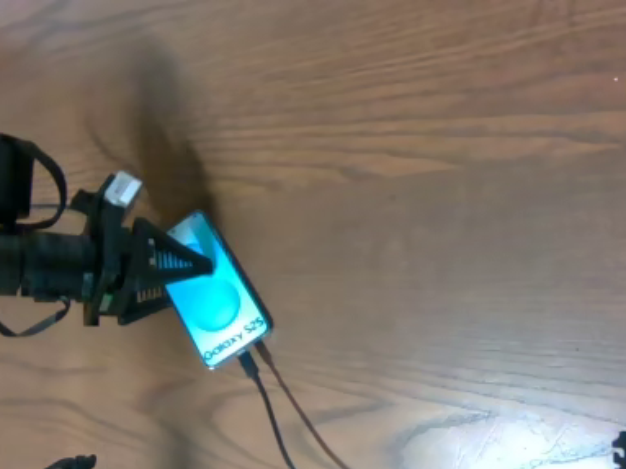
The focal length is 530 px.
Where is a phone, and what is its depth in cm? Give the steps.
Position in the image: (221, 309)
Edge pixels: (174, 308), (240, 268)
Apparent span = sqrt((240 - 174)^2 + (308 - 268)^2) = 77 px
Physical span ≈ 7.6 cm
Depth = focal length * physical span / apparent span = 530 * 7.6 / 77 = 52.3 cm
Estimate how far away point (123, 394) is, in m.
0.608
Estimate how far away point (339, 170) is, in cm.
44.6
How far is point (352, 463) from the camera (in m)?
0.447
